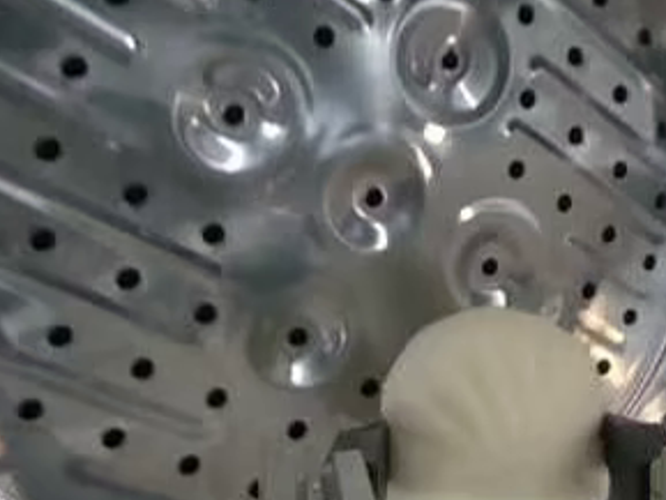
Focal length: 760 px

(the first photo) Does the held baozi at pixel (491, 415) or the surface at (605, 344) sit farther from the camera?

the surface at (605, 344)

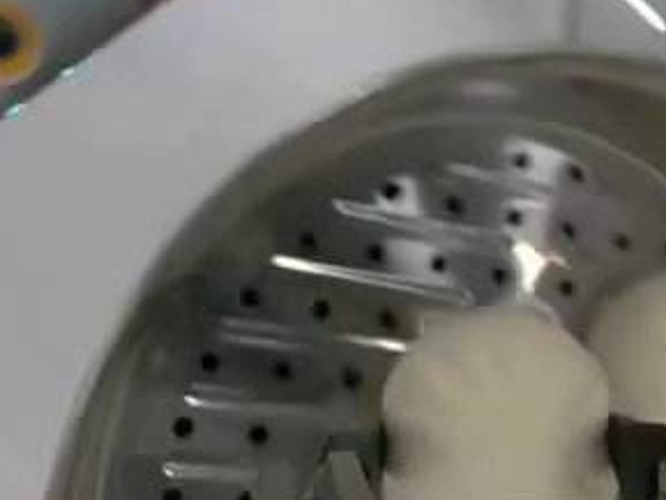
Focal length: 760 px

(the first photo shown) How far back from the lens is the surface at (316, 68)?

about 23.9 cm

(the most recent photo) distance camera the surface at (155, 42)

about 41.8 cm

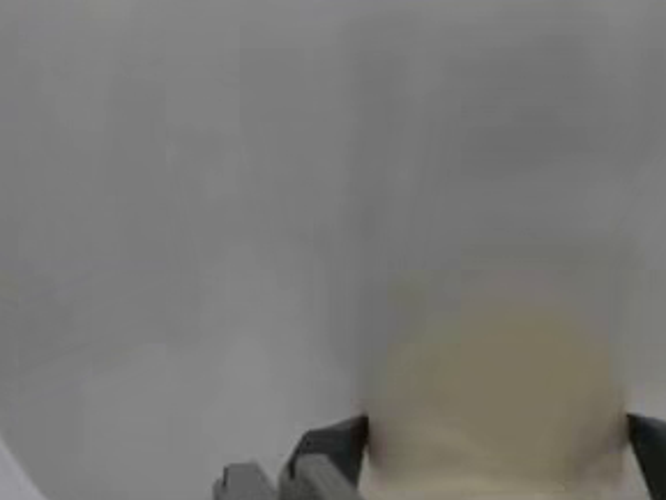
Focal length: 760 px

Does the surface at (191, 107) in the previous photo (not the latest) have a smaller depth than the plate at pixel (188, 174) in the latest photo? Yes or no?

no

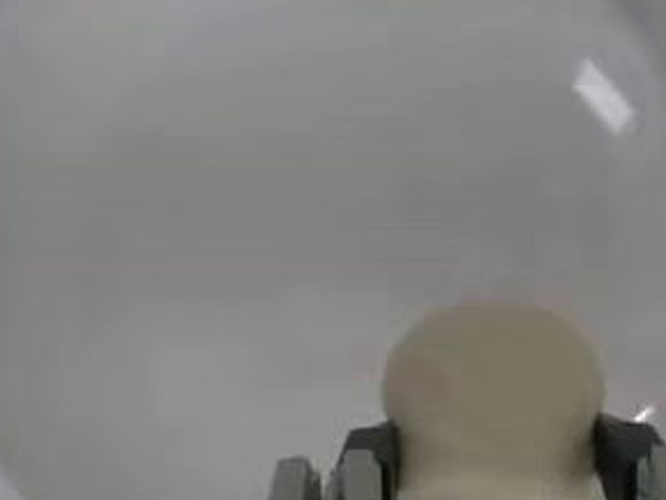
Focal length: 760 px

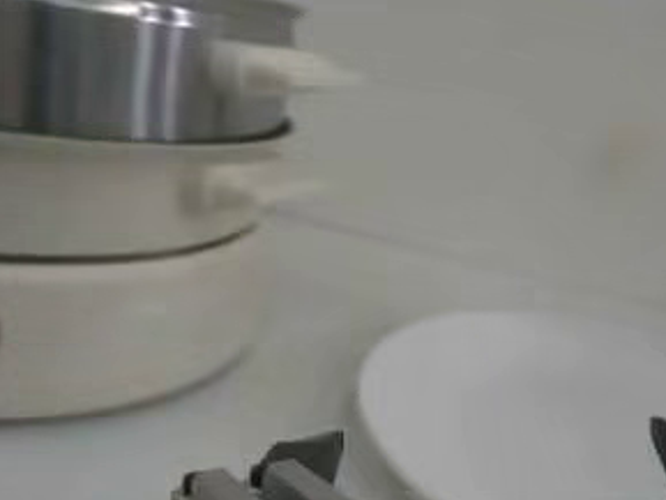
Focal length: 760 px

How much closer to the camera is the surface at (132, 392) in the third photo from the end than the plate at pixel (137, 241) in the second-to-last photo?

9.5 cm

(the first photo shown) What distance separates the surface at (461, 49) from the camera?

about 25.0 cm

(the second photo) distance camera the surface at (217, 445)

about 26.8 cm

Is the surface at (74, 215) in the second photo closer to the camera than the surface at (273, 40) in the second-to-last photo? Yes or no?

no

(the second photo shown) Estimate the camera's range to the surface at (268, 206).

about 27.1 cm

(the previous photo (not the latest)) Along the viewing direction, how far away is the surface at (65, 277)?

about 31.0 cm

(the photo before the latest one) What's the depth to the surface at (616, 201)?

about 34.3 cm

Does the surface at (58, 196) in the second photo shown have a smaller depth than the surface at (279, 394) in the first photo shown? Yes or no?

no

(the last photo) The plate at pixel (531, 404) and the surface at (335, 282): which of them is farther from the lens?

the surface at (335, 282)

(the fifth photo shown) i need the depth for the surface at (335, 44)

about 78.7 cm

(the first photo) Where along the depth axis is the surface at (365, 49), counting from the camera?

about 24.2 cm

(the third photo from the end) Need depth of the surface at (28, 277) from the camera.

about 21.2 cm

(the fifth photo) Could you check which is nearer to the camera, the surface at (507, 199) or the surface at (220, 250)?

the surface at (220, 250)

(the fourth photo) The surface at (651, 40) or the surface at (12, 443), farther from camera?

the surface at (651, 40)

